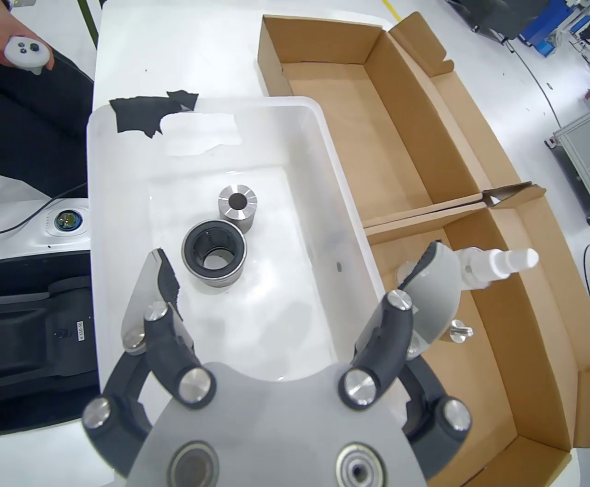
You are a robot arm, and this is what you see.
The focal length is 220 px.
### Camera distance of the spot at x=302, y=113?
21.7cm

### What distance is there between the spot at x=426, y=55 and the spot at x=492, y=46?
305.2cm

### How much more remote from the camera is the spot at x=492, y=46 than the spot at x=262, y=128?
182.4cm

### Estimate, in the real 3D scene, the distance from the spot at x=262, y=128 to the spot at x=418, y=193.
25.1cm

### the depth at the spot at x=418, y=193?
32.6cm

